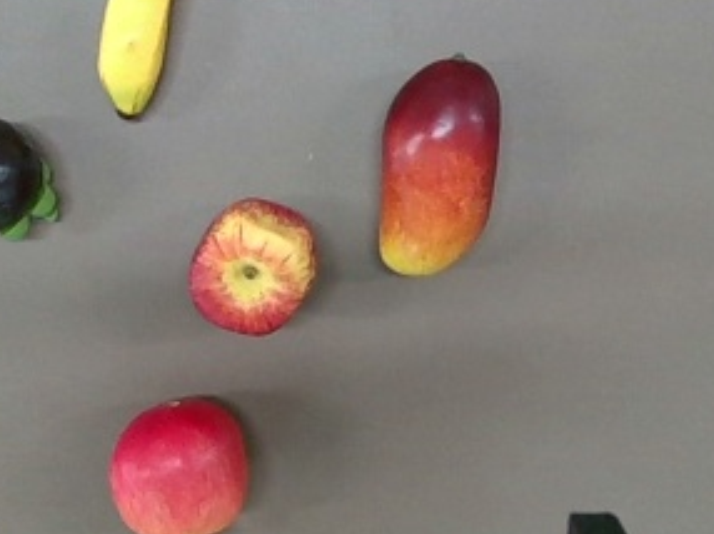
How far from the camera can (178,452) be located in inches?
21.12

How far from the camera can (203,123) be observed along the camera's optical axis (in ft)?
1.808

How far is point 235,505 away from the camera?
553 mm

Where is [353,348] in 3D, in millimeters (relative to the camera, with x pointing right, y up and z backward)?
(-2, -47, -587)

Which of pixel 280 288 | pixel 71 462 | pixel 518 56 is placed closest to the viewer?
pixel 280 288

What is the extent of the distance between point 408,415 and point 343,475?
0.055 m

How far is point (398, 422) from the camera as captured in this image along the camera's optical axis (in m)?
0.599

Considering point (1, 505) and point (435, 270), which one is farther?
point (1, 505)

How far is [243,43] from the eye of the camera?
541mm

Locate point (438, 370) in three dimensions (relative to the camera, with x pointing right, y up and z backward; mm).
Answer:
(49, -61, -592)

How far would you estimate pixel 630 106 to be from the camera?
555 mm

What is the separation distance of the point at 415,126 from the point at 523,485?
244 millimetres

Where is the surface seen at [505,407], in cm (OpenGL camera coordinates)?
(9.0, -8.4, -59.9)

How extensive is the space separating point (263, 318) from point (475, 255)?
137mm

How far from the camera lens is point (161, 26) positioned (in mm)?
510

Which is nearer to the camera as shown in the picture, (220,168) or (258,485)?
(220,168)

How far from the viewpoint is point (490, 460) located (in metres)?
0.607

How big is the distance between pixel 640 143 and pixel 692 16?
0.257ft

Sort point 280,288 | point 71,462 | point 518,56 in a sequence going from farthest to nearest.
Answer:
point 71,462 → point 518,56 → point 280,288

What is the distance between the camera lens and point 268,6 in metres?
0.536

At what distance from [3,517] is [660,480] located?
0.404 metres

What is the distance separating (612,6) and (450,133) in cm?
13.2

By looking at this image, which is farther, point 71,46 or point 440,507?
point 440,507
